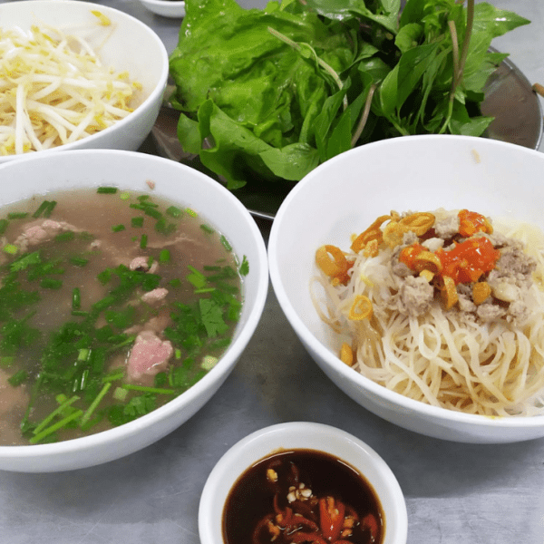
What is the true length of the meat slice at pixel (x=42, y=233), not its size in pixels? Use a full sentence.
The overall length of the meat slice at pixel (x=42, y=233) works out to 3.6 centimeters.

What's the range from the camera to the scallion piece at pixel (x=148, y=389)? Use a full sentence.
Measured from the camera, the scallion piece at pixel (x=148, y=389) is 38.9 centimeters away.

What's your best estimate of how long the scallion piece at pixel (x=148, y=389) is? Use a full sentence.
Measured end to end, the scallion piece at pixel (x=148, y=389) is approximately 2.7 centimeters.

The scallion piece at pixel (x=148, y=389) from the meat slice at pixel (x=42, y=233), distance? Use a full sentence.
The scallion piece at pixel (x=148, y=389) and the meat slice at pixel (x=42, y=233) are 12.9 centimeters apart.

Which sits in front relative to the camera, the herb stem at pixel (x=317, y=59) or the chopped green onion at pixel (x=55, y=427)? Use a full sentence.
In this photo, of the herb stem at pixel (x=317, y=59) and the chopped green onion at pixel (x=55, y=427), the one closer to the camera is the chopped green onion.

Tell me the actual length of the stainless steel plate at pixel (x=497, y=105). Use a full sentence.
The real-world length of the stainless steel plate at pixel (x=497, y=105) comes to approximately 28.2 centimeters.

